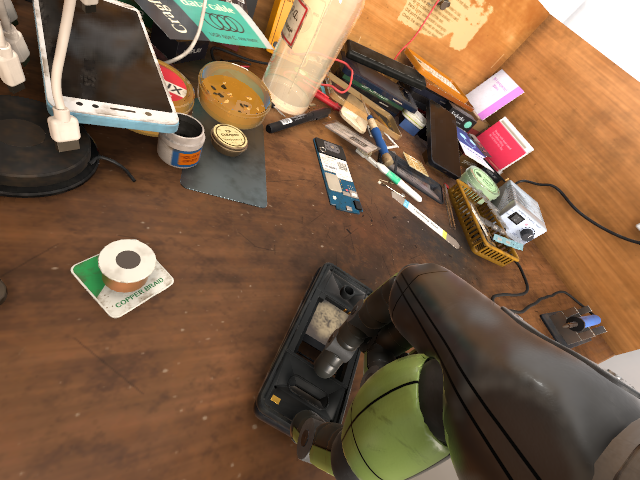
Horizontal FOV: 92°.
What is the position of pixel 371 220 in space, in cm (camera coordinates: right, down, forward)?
(5.8, -2.2, 35.3)

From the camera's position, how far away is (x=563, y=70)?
56.4 cm

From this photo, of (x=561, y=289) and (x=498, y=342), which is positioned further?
(x=561, y=289)

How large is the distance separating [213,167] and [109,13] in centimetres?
14.6

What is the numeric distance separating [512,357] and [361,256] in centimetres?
23.6

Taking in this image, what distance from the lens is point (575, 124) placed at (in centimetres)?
54.5

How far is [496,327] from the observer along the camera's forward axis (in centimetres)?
8.6

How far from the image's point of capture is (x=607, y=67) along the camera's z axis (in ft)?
1.684

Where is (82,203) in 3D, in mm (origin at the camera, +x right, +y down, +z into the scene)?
(-151, -23, 199)

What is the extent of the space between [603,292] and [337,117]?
0.507m

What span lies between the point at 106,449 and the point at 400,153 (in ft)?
1.600

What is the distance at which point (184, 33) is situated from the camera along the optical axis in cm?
29.1

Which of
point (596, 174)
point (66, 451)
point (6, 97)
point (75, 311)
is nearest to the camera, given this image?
point (66, 451)

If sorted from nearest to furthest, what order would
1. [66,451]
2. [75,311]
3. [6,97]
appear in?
[66,451]
[75,311]
[6,97]

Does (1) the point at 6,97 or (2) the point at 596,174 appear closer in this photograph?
(1) the point at 6,97

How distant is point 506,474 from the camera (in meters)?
0.060

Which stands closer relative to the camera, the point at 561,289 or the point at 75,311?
the point at 75,311

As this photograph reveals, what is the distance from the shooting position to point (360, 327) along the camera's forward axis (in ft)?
0.559

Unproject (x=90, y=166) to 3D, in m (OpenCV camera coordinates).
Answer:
(-0.156, -0.050, 0.211)

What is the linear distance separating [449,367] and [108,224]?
21.1cm

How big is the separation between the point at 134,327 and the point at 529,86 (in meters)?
0.758

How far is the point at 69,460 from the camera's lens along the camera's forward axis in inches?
5.27

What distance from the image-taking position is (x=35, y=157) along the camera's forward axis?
18.6cm
